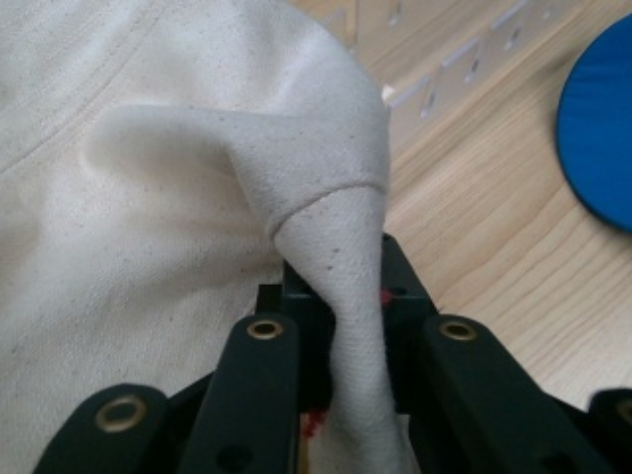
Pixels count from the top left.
(1) What's the camera depth reading for the cream cloth located at 340,287?
Options: 68 centimetres | 34 centimetres | 8 centimetres | 17 centimetres
Solution: 8 centimetres
(2) What's the depth to the surface at 384,311?
Options: 8 centimetres | 18 centimetres | 39 centimetres
Solution: 8 centimetres
(3) Give the 3D distance separating the cream cloth located at 340,287 and the surface at 557,36.
Options: 33 centimetres | 72 centimetres | 48 centimetres
Solution: 33 centimetres
(4) how far away is the surface at 465,83 from the camera in this shot
Options: 12 centimetres | 19 centimetres | 30 centimetres
Solution: 30 centimetres
(5) How far does the surface at 364,425 lie from the point of view of this shot?
Options: 3 centimetres | 2 centimetres | 8 centimetres | 5 centimetres
Solution: 8 centimetres
(6) Say whether the surface at 599,151 sits closer to the lens than the surface at 557,36 does.
Options: Yes | No
Solution: Yes
(7) How far into the scene is the surface at 449,127, counting from the camera?
Options: 12 centimetres | 8 centimetres | 19 centimetres | 29 centimetres
Solution: 29 centimetres
